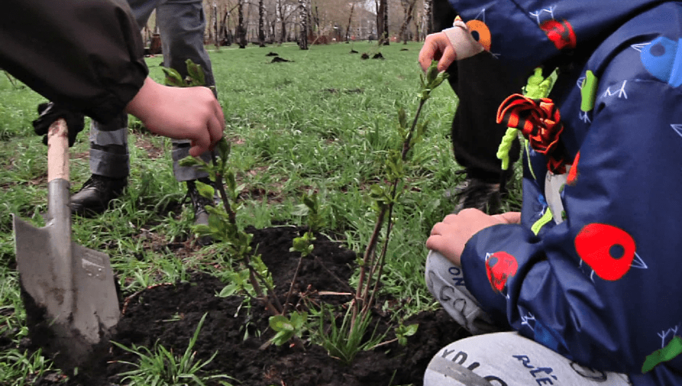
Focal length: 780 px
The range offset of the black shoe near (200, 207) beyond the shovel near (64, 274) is 61cm.
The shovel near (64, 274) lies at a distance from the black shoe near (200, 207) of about 64cm.
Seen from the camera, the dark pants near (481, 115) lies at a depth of 199cm.
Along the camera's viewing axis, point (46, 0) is 109cm out.
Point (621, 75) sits 103cm from the camera.
